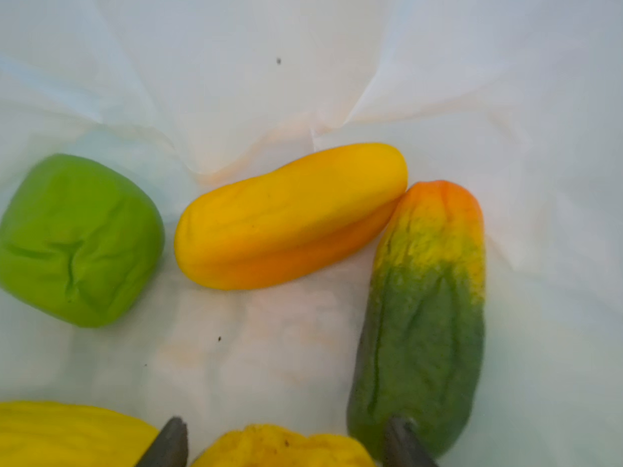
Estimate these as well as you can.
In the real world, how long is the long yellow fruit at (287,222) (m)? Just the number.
0.117

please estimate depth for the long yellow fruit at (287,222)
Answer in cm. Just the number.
15.5

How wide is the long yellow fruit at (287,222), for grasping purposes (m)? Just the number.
0.053

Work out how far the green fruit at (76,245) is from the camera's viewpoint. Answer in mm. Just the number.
148

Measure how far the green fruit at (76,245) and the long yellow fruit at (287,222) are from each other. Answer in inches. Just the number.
3.7

